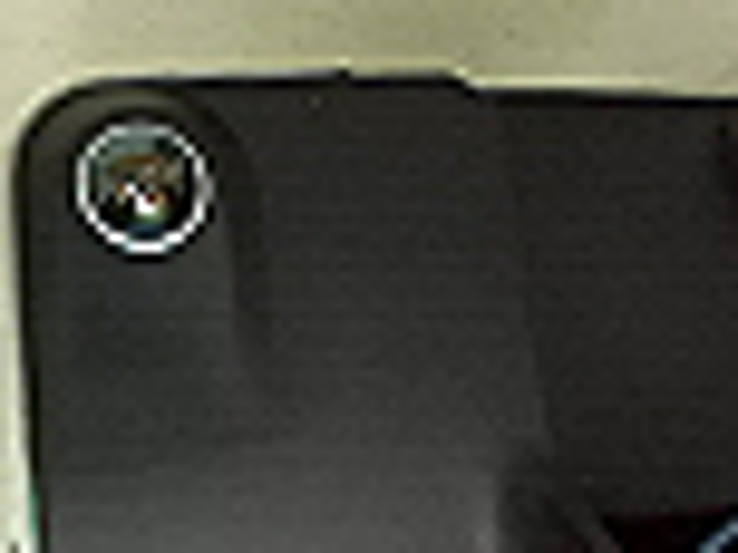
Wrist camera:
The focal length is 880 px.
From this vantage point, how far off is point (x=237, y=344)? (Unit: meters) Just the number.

0.378

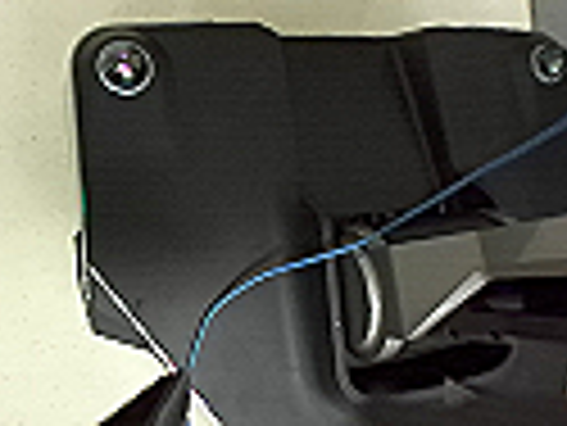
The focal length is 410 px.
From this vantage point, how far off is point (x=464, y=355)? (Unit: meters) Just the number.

0.469

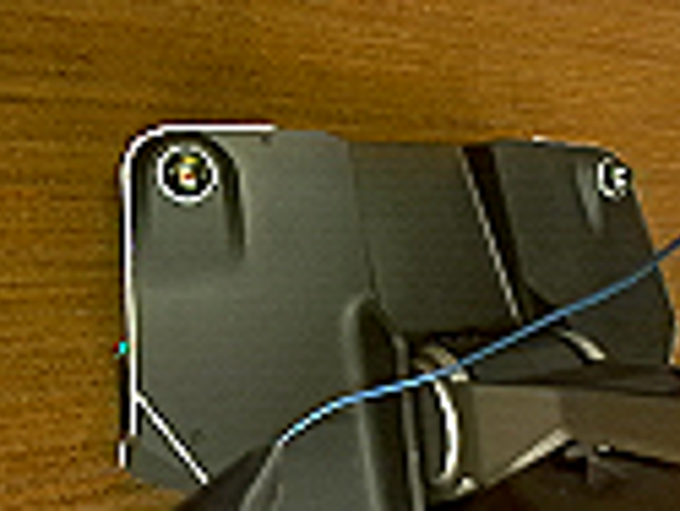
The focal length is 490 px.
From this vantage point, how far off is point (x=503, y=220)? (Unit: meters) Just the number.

0.592

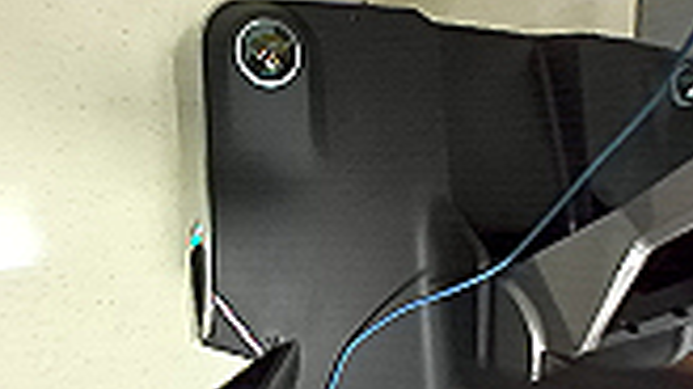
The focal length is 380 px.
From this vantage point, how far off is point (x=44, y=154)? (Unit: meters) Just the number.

0.515

